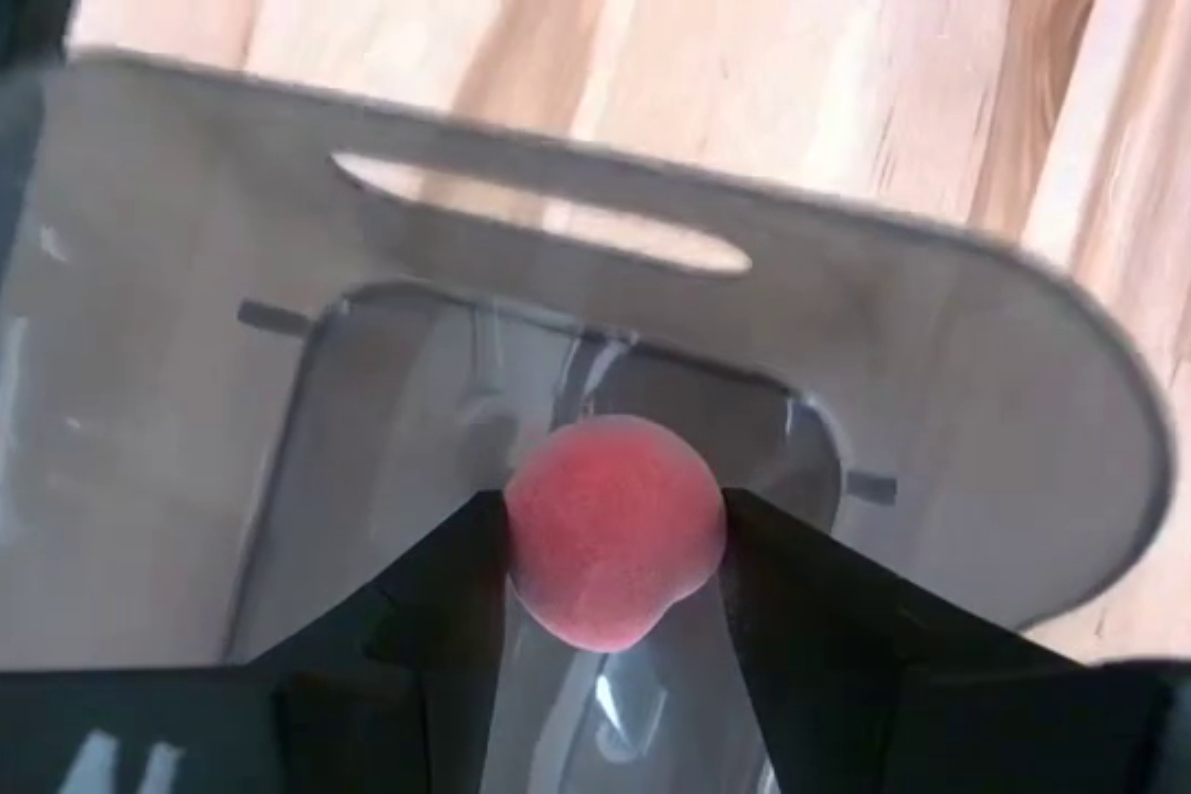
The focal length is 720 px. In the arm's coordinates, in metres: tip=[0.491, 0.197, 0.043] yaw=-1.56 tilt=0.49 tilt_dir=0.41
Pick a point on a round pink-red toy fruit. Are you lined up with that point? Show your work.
Round pink-red toy fruit: pixel (614, 528)
Spot straight below the gripper: (623, 519)
Offset right in the image ~ 0.000 m
Offset up in the image ~ 0.000 m
Image right, in the arm's axes = (cos(yaw), sin(yaw)) = (cos(-1.56), sin(-1.56)) = (0.011, -1.000)
Image up, in the arm's axes = (-sin(yaw), cos(yaw)) = (1.000, 0.011)
Move = offset right * image right + offset up * image up = 0.000 * (0.011, -1.000) + 0.000 * (1.000, 0.011) = (0.000, 0.000) m
Goal = tip + move = (0.491, 0.197) + (0.000, 0.000) = (0.491, 0.197) m
Distance to move = sqrt(0.000**2 + 0.000**2) = 0.000 m
Lined up (within 0.02 m)? 0.000 < 0.02, so yes
